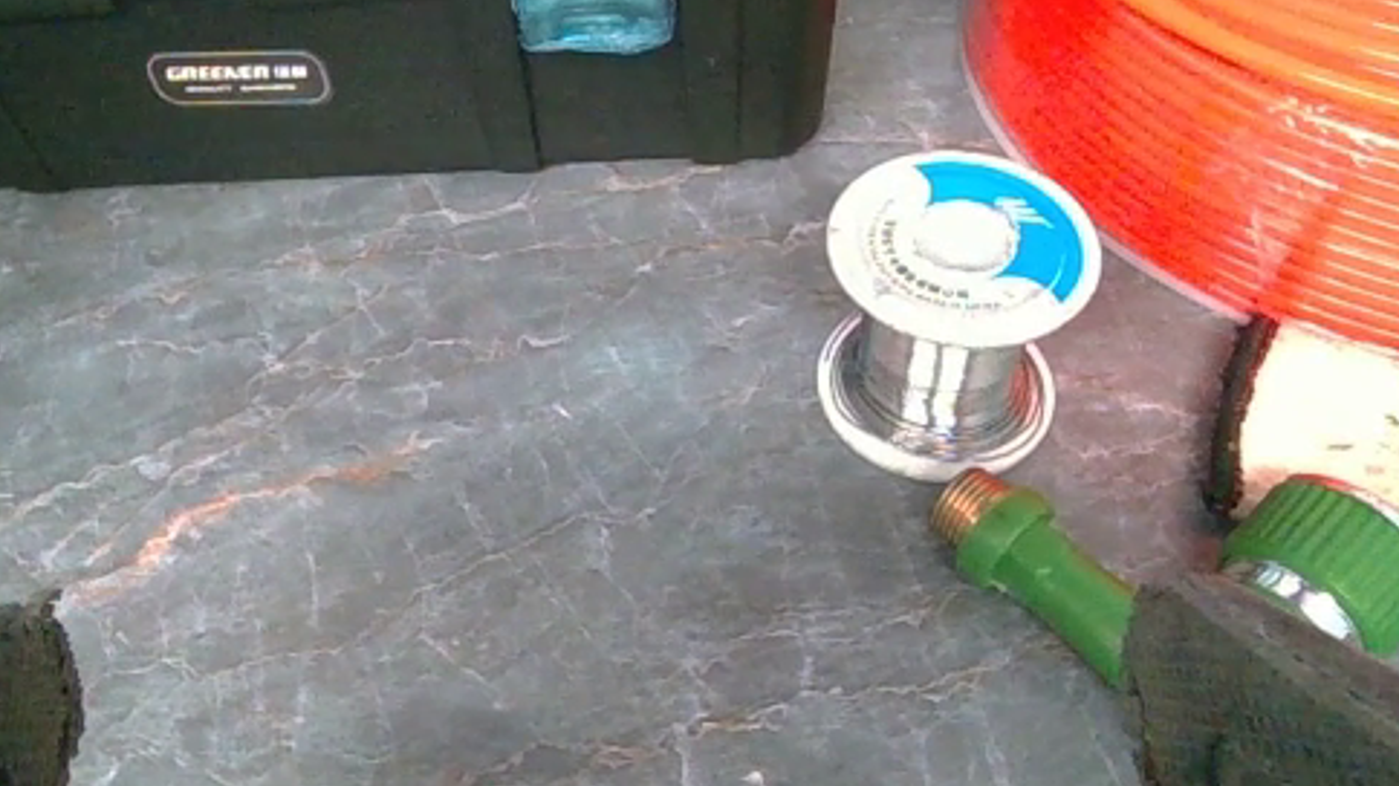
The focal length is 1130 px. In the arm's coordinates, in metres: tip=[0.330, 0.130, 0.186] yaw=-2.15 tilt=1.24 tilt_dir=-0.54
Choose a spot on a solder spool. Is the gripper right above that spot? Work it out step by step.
Solder spool: pixel (955, 304)
Where the gripper would land: below the picture
Offset right in the picture ~ 0.079 m
Offset up in the picture ~ 0.135 m
Picture right, in the arm's axes = (cos(yaw), sin(yaw)) = (cos(-2.15), sin(-2.15)) = (-0.547, -0.837)
Picture up, in the arm's axes = (-sin(yaw), cos(yaw)) = (0.837, -0.547)
Move = offset right * picture right + offset up * picture up = 0.079 * (-0.547, -0.837) + 0.135 * (0.837, -0.547) = (0.070, -0.140) m
Goal = tip + move = (0.330, 0.130) + (0.070, -0.140) = (0.400, -0.010) m
Distance to move = sqrt(0.070**2 + (-0.140)**2) = 0.157 m
Lined up (within 0.02 m)? 0.157 >= 0.02, so no
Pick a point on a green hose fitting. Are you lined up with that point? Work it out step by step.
Green hose fitting: pixel (1056, 573)
Where the gripper would land: below the picture
Offset right in the picture ~ 0.096 m
Offset up in the picture ~ 0.087 m
Picture right, in the arm's axes = (cos(yaw), sin(yaw)) = (cos(-2.15), sin(-2.15)) = (-0.547, -0.837)
Picture up, in the arm's axes = (-sin(yaw), cos(yaw)) = (0.837, -0.547)
Move = offset right * picture right + offset up * picture up = 0.096 * (-0.547, -0.837) + 0.087 * (0.837, -0.547) = (0.020, -0.128) m
Goal = tip + move = (0.330, 0.130) + (0.020, -0.128) = (0.350, 0.002) m
Distance to move = sqrt(0.020**2 + (-0.128)**2) = 0.130 m
Lined up (within 0.02 m)? 0.130 >= 0.02, so no
